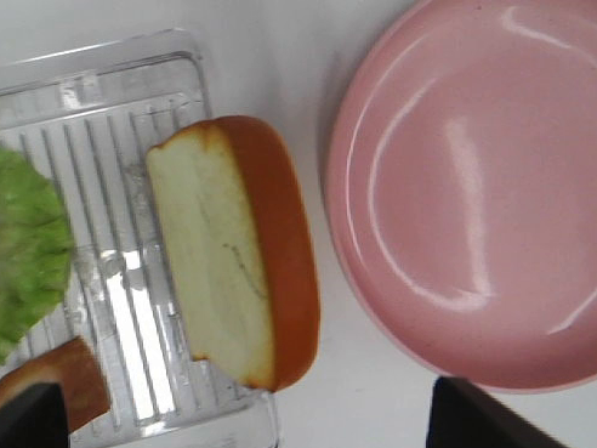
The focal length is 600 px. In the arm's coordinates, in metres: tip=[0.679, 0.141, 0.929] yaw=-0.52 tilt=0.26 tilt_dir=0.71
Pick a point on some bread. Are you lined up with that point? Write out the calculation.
Bread: at (232, 267)
Going straight down, the gripper lands at: (213, 310)
Gap right in the image ~ 0.004 m
Gap up in the image ~ 0.021 m
Image right, in the arm's axes = (cos(yaw), sin(yaw)) = (cos(-0.52), sin(-0.52)) = (0.868, -0.497)
Image up, in the arm's axes = (-sin(yaw), cos(yaw)) = (0.497, 0.868)
Move = gap right * image right + gap up * image up = 0.004 * (0.868, -0.497) + 0.021 * (0.497, 0.868) = (0.014, 0.016) m
Target = tip + move = (0.679, 0.141) + (0.014, 0.016) = (0.693, 0.157) m
Distance to move = sqrt(0.014**2 + 0.016**2) = 0.021 m
Lined up (within 0.02 m)? 0.021 >= 0.02, so no
